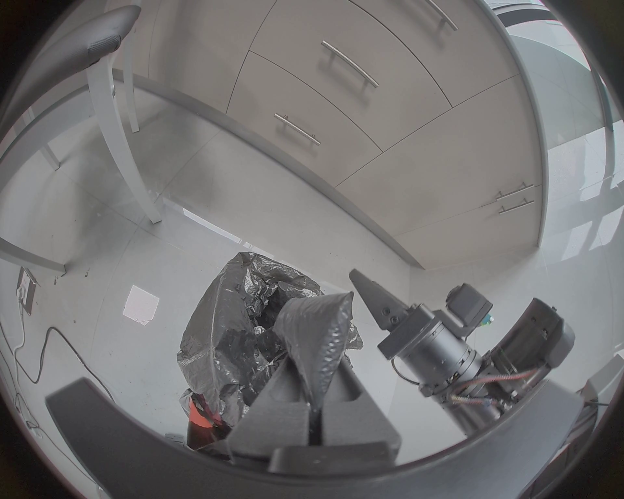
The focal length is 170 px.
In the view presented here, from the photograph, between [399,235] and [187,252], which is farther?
[399,235]

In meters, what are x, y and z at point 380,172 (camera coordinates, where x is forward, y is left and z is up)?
(0.490, -0.217, 0.249)

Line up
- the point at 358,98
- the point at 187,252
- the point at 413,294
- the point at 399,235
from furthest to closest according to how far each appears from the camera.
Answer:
the point at 413,294
the point at 399,235
the point at 187,252
the point at 358,98

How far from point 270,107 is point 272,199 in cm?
29.3

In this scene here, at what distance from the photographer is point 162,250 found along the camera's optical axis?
1.133 feet

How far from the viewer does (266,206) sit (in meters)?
0.542

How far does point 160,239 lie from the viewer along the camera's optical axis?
1.135 ft

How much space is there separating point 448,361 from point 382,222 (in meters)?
0.679

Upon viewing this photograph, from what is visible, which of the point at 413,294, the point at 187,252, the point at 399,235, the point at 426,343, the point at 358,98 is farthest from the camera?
the point at 413,294

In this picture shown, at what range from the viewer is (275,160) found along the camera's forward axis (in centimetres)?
60.1

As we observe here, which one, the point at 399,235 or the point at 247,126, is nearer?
the point at 247,126

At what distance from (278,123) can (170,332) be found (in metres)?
0.639

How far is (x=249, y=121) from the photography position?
431 millimetres

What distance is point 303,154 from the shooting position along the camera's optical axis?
1.683 feet

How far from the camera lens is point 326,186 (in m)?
0.658

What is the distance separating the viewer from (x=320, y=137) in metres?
0.441

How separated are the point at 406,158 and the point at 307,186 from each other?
1.254 feet

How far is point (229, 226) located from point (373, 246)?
2.180ft

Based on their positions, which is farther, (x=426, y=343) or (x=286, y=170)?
(x=286, y=170)

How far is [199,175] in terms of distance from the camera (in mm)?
433

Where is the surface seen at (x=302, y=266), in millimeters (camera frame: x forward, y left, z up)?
(575, 34, -59)

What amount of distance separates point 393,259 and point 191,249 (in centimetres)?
94.3

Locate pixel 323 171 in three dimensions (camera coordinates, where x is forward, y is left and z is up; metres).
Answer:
(0.555, -0.040, 0.275)
